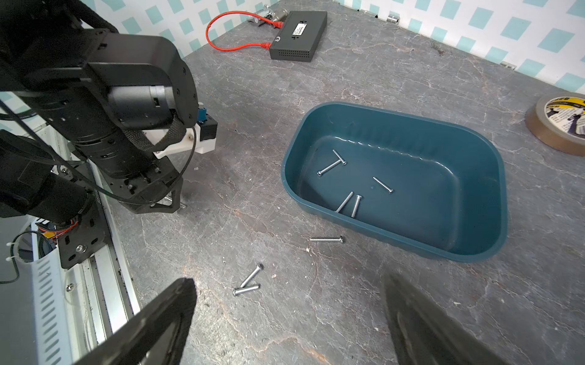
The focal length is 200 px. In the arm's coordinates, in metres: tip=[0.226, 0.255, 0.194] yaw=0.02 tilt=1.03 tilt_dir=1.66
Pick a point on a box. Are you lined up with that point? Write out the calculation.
Box: at (393, 113)
Spot straight below the gripper: (307, 306)
Gap right in the picture ≈ 0.135 m
Gap up in the picture ≈ 0.219 m
Picture right, in the arm's axes = (cos(yaw), sin(yaw)) = (cos(0.02), sin(0.02)) = (1.000, 0.020)
Picture up, in the arm's axes = (-sin(yaw), cos(yaw)) = (-0.020, 1.000)
Move = gap right × picture right + gap up × picture up = 0.135 × (1.000, 0.020) + 0.219 × (-0.020, 1.000) = (0.131, 0.222) m
Goal = tip + move = (0.226, 0.255) + (0.131, 0.222) = (0.357, 0.477) m
Distance to move = √(0.131² + 0.222²) = 0.258 m
Lined up (within 0.02 m)? 0.258 ≥ 0.02, so no
